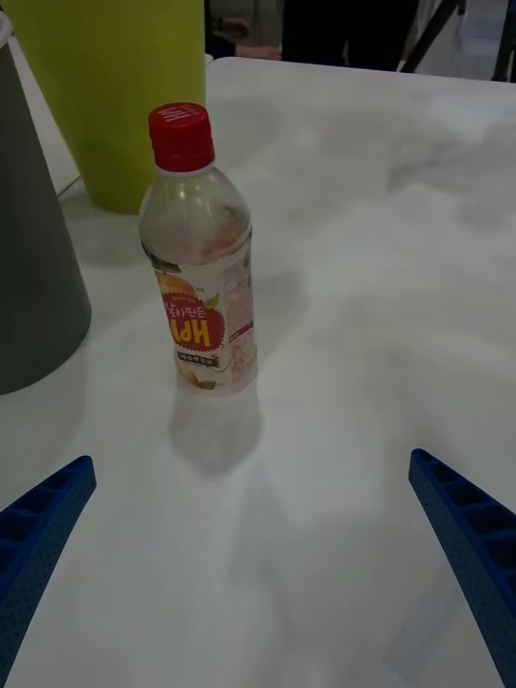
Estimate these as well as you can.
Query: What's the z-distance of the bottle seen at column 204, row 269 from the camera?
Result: 24.2 centimetres
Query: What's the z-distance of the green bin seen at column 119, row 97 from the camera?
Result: 40.8 centimetres
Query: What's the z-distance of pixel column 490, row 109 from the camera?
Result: 68.7 centimetres
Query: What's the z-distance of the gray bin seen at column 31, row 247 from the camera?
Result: 29.2 centimetres
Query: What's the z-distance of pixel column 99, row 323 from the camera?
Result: 40.2 centimetres
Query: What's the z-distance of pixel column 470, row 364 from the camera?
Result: 36.5 centimetres
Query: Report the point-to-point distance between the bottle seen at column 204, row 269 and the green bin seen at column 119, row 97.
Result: 27.9 centimetres
